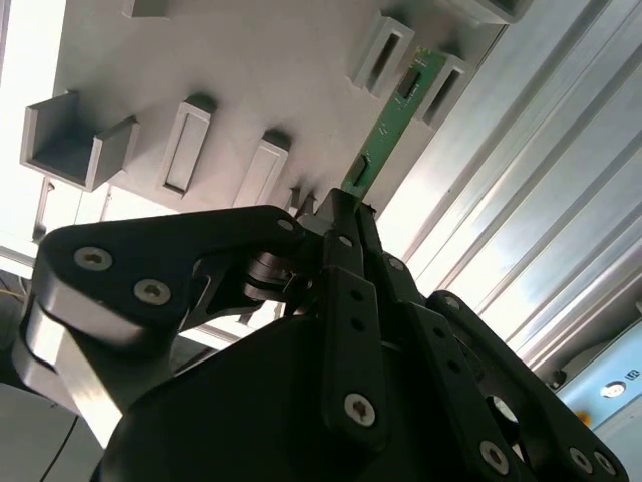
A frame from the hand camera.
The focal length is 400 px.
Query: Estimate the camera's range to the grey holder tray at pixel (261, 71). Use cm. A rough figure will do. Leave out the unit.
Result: 22
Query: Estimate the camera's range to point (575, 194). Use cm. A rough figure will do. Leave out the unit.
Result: 26
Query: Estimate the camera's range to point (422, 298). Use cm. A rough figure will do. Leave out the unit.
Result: 12
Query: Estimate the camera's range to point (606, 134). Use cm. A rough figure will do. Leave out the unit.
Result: 24
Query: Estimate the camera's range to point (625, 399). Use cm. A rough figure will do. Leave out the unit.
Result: 30
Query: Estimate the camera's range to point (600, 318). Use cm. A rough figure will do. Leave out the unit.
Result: 31
